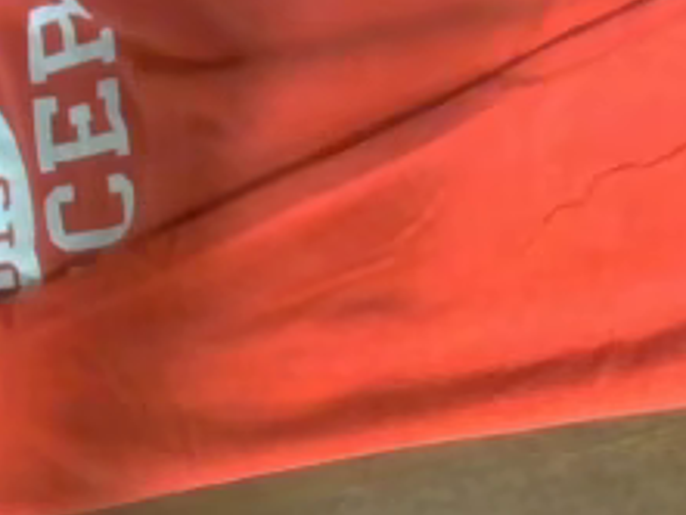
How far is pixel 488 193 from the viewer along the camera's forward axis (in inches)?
13.44

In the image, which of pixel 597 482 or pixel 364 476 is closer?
pixel 597 482

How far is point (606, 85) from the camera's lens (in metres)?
0.32

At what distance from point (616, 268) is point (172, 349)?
188mm

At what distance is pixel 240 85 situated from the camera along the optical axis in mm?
400

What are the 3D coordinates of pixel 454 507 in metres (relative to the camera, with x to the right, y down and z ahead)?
(0.040, 0.089, 0.353)

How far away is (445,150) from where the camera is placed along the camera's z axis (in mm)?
350

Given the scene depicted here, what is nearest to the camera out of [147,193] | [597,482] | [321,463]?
[597,482]

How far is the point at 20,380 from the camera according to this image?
0.46 metres

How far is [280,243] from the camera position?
0.39 metres

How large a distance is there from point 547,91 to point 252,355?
0.15 metres

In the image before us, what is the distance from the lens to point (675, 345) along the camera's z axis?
0.30 metres

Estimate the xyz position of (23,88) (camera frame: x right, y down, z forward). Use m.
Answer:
(-0.144, -0.076, 0.467)

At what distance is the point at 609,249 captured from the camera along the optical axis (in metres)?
0.32

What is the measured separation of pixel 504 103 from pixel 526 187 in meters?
0.03

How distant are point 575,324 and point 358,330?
83 mm

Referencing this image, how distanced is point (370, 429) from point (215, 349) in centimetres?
7.9

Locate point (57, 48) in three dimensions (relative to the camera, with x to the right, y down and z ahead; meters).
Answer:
(-0.125, -0.092, 0.455)

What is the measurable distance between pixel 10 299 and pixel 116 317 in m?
0.07

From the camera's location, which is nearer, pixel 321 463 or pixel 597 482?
pixel 597 482

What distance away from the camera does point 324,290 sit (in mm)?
376

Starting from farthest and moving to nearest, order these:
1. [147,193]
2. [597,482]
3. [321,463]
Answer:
[147,193]
[321,463]
[597,482]
